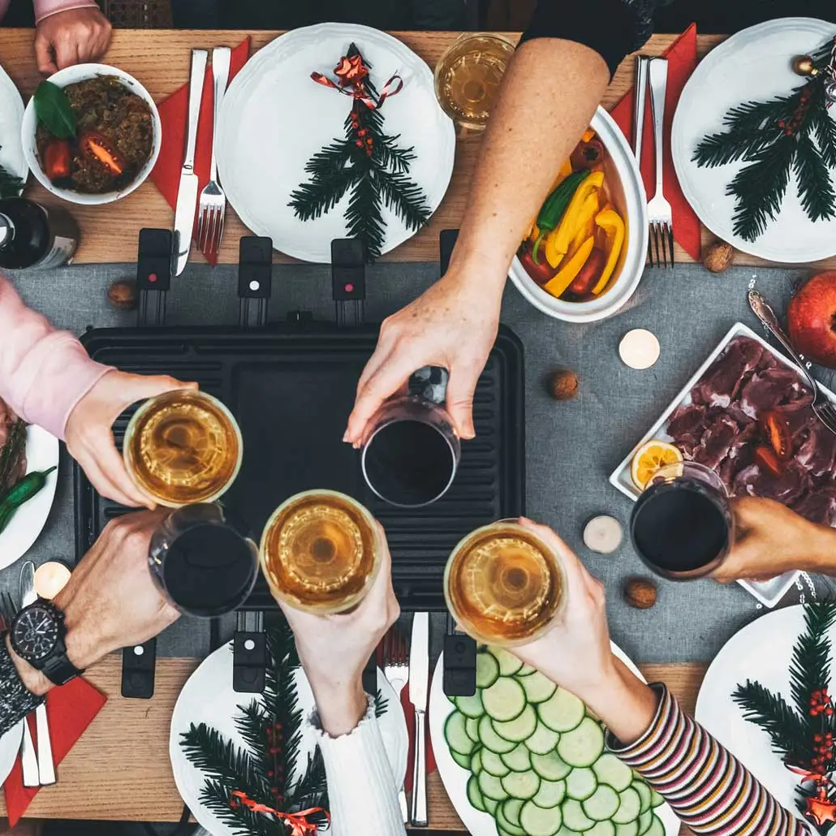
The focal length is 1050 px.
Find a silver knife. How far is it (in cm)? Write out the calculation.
Position in the image: (187, 163)
Edge pixels: (179, 273), (199, 48)
Size in pixels = sqrt((199 - 179)^2 + (273 - 48)^2) = 226 px
Actual size ≈ 23.4 cm
Distance = focal length * actual size / size in pixels = 1050 * 23.4 / 226 = 108.7 cm
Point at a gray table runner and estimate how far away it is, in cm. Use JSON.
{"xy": [553, 437], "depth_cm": 107.6}
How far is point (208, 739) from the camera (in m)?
1.06
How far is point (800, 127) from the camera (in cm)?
101.7
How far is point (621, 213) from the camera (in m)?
1.01
